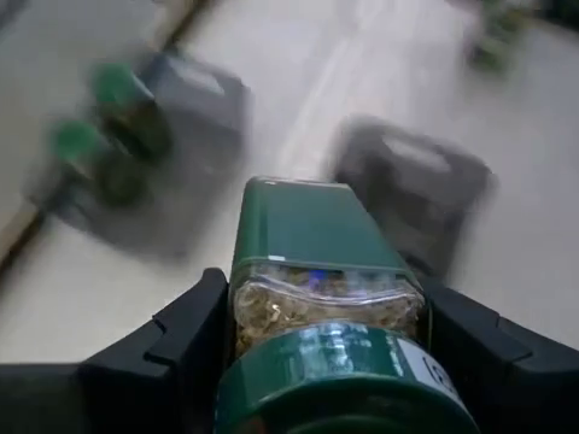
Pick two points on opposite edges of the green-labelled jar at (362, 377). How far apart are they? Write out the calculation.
Real size ~ 3.7 cm
Edges: (222, 377), (449, 377)
Apparent size = 449 - 222 = 227 px
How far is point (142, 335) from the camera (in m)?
0.068
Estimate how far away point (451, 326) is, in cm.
7.2
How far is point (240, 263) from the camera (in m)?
0.084
